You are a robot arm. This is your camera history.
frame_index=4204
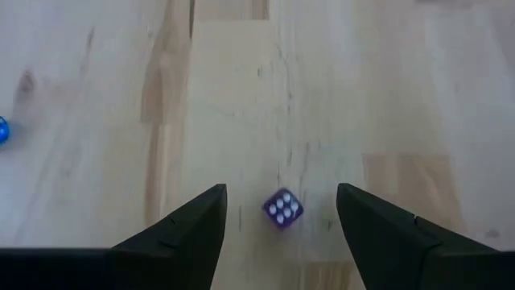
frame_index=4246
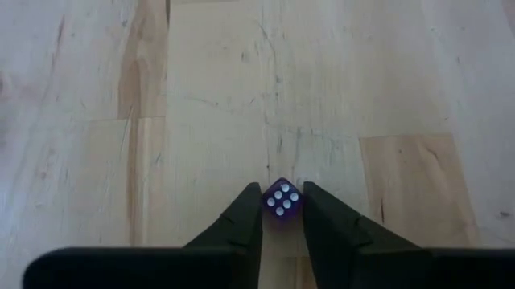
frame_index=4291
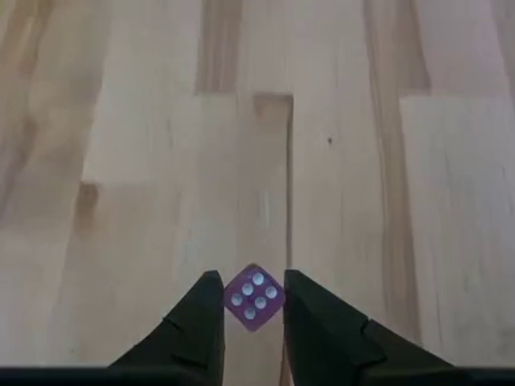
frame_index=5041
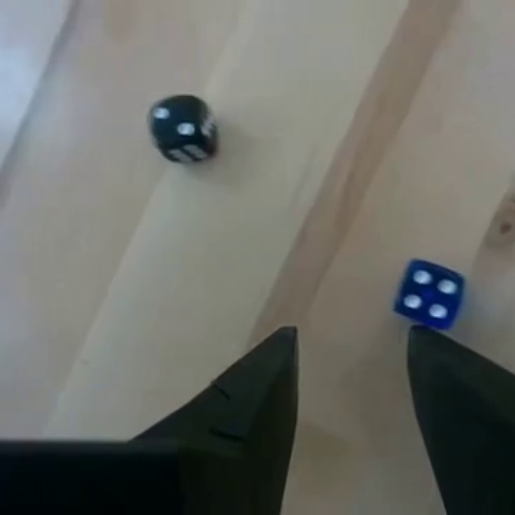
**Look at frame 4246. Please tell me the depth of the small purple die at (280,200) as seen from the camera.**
about 10.1 cm

